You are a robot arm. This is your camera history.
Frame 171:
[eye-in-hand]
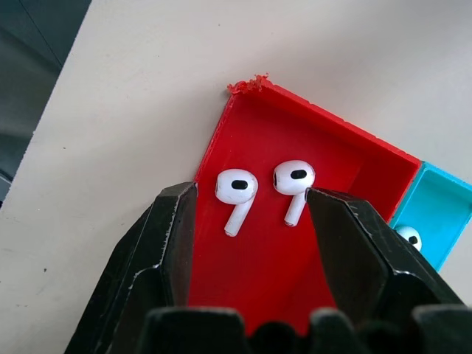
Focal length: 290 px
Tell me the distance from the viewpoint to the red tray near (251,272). 0.141 m
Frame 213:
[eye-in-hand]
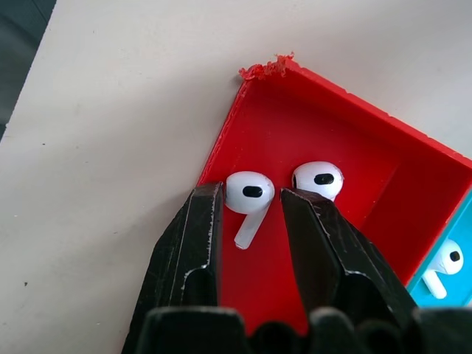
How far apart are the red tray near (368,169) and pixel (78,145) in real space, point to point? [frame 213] 0.106 m
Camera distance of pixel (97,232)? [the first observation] 0.127 m
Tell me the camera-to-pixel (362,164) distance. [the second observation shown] 0.111 m
